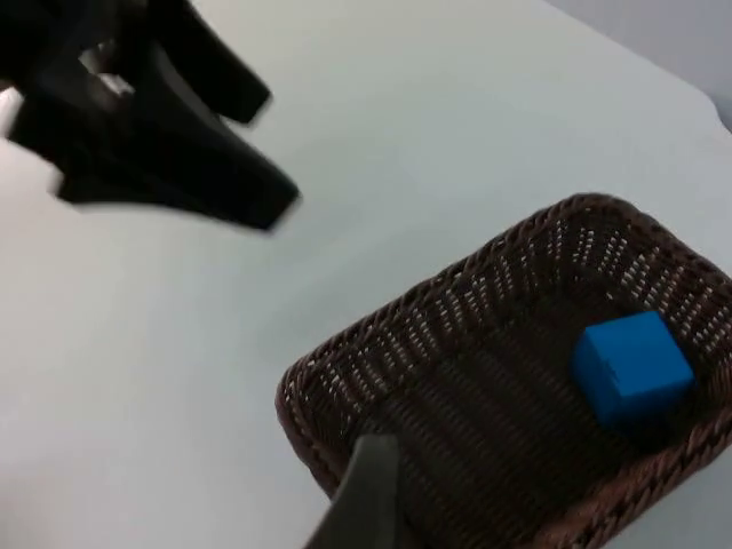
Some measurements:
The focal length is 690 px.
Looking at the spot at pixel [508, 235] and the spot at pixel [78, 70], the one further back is the spot at pixel [508, 235].
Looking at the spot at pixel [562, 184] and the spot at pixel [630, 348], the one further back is the spot at pixel [562, 184].
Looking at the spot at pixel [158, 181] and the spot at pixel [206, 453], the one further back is the spot at pixel [206, 453].
